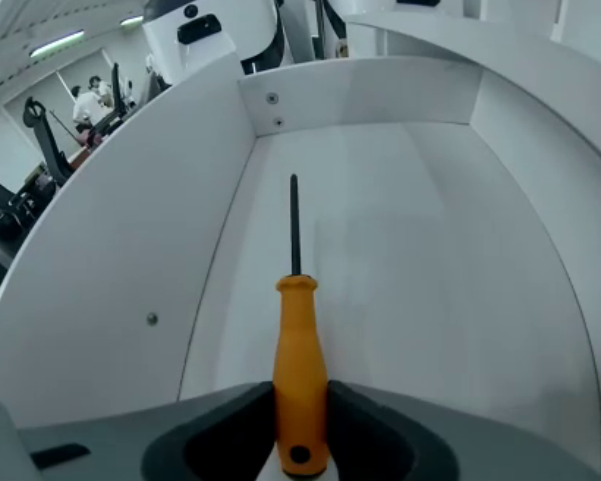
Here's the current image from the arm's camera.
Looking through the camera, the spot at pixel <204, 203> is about seventeen centimetres away.
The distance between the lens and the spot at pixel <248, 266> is sixteen centimetres.
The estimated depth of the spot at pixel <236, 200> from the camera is twenty-one centimetres.
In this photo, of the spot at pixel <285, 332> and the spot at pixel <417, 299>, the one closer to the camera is the spot at pixel <285, 332>.
